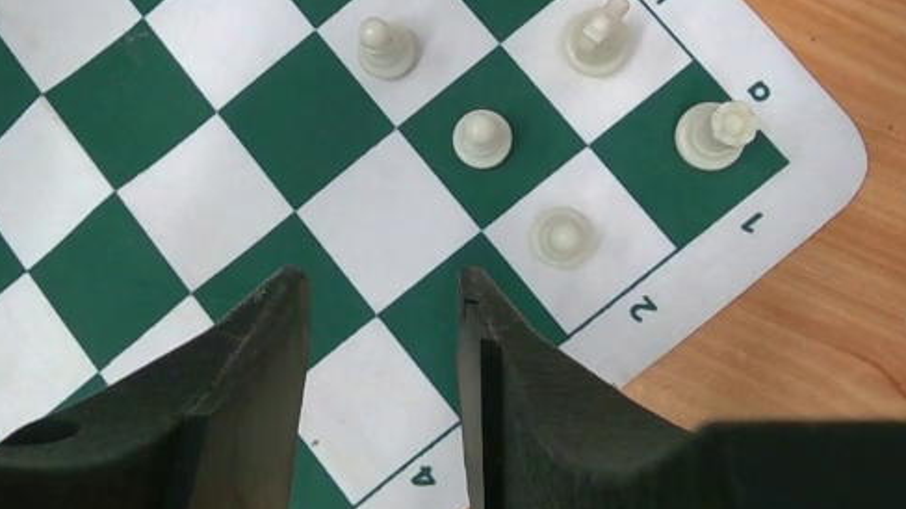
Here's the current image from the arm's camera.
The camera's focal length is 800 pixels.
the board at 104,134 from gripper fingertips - 12.4 cm
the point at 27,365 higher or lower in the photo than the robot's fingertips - lower
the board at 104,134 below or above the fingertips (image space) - above
